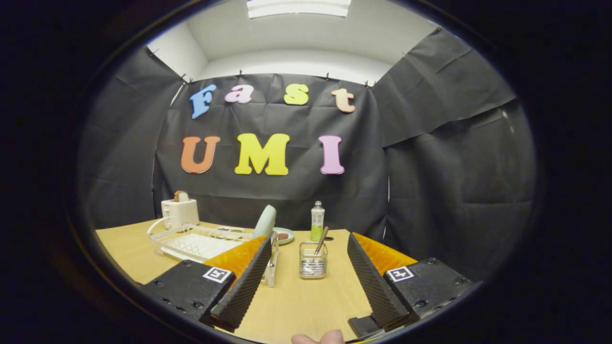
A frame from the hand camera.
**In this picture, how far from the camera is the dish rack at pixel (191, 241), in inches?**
16.6 inches

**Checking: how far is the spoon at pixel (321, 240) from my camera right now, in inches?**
15.1 inches

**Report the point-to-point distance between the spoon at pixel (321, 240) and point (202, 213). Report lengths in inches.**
34.7 inches

